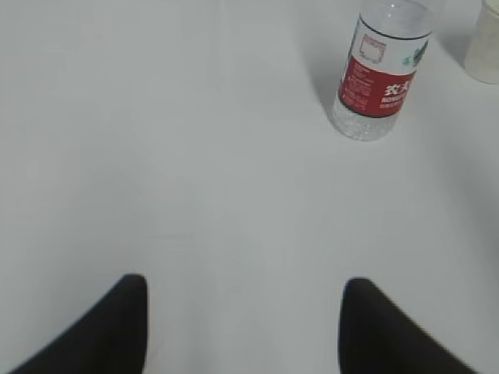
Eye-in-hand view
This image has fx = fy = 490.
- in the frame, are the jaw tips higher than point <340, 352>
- Yes.
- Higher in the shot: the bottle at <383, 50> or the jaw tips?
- The bottle at <383, 50>.
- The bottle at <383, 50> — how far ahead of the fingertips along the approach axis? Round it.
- 34 cm.
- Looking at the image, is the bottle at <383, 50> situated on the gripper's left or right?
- Right.
